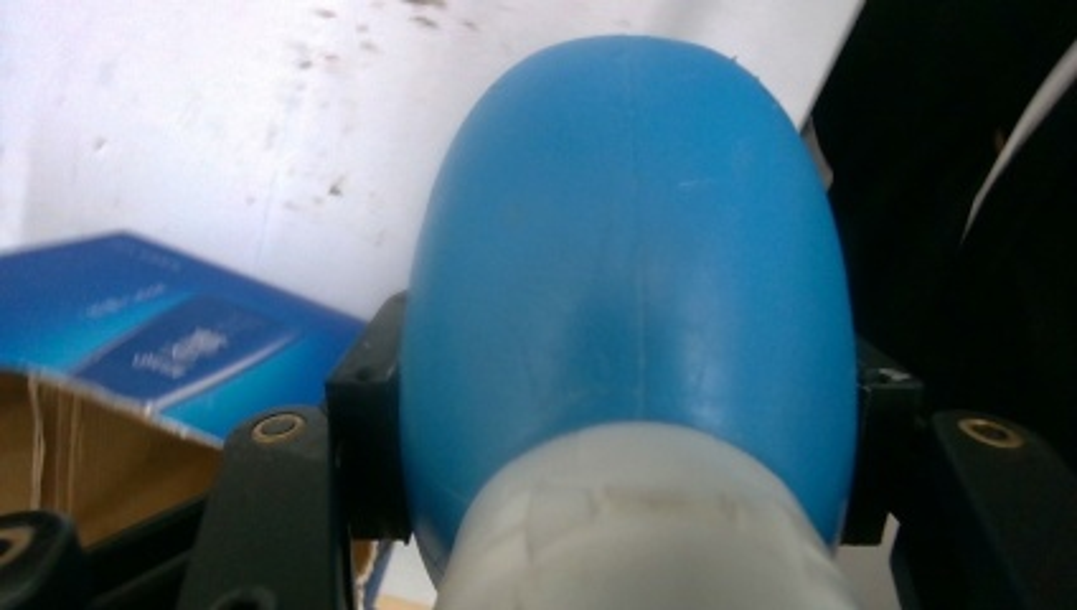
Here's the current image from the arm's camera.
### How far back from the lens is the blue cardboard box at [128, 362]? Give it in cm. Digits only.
24.4

